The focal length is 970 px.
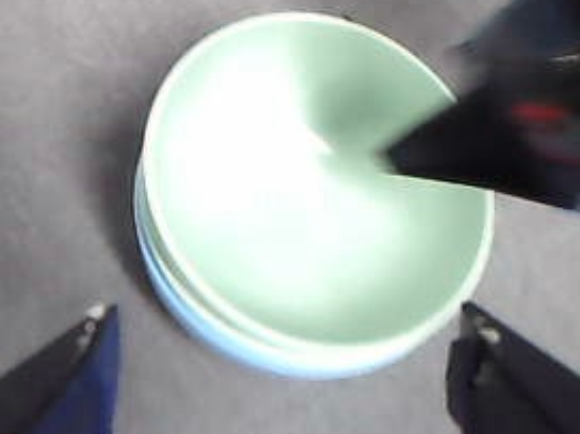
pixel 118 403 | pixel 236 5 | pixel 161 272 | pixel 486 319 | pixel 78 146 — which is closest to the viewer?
pixel 486 319

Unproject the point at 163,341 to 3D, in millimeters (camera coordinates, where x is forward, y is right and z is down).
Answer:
(403, -52, 51)

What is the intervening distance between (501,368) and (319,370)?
25.7 centimetres

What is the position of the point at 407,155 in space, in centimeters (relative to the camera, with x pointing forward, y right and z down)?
(36.2, 4.4, -2.3)

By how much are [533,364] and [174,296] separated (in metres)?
0.263

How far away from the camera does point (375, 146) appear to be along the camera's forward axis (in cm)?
43.0

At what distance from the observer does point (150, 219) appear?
0.356 m

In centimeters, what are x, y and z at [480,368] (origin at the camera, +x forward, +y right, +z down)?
(11.7, 2.3, 1.8)

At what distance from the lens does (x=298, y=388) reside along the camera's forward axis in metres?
0.411

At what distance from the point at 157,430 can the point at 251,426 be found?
3.8 centimetres

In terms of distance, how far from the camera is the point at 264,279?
410mm

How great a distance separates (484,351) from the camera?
117mm

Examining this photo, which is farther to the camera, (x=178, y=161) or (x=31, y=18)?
(x=31, y=18)

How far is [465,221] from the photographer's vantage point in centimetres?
38.9

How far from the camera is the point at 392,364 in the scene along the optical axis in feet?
1.401

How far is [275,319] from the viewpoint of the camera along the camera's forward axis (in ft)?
1.275

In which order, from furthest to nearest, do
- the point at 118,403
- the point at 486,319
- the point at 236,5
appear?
the point at 236,5, the point at 118,403, the point at 486,319

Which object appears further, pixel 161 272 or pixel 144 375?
pixel 144 375

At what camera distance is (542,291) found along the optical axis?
46.7 cm

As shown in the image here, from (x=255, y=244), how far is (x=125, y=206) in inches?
2.35

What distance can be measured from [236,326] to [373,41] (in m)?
0.137

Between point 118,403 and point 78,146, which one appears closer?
point 118,403

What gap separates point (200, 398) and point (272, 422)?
0.102 ft
